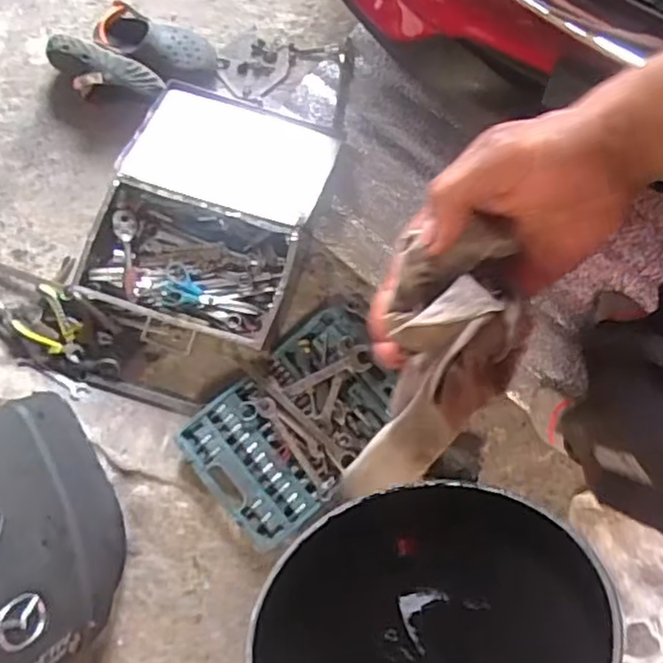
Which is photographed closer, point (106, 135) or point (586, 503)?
point (586, 503)

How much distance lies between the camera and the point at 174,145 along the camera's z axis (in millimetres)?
1376

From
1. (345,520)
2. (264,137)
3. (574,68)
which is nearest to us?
(345,520)

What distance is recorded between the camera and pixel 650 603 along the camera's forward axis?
1.197 metres

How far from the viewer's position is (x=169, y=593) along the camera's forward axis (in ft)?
4.323

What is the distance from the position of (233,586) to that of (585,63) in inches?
42.29

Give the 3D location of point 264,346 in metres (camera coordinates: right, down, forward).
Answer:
(-0.123, 0.023, 1.327)

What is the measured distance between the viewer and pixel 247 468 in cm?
128.6

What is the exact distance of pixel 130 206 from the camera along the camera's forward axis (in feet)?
4.378

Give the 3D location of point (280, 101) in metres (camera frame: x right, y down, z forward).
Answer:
(-0.106, -0.493, 1.383)

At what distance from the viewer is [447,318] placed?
300mm

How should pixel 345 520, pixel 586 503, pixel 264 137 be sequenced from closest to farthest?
pixel 345 520 → pixel 586 503 → pixel 264 137

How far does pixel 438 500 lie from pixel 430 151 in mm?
1148

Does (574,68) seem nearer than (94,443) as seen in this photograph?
Yes

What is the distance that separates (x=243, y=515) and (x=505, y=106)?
0.846 m

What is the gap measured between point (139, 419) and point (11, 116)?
2.314ft

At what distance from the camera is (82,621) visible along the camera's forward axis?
46.19 inches

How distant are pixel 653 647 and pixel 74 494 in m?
1.049

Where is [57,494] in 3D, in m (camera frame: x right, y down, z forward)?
(-0.453, 0.266, 1.222)

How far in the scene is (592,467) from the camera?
2.717 ft

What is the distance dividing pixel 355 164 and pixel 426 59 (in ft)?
1.204

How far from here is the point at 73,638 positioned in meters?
1.152

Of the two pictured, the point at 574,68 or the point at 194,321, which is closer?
the point at 574,68
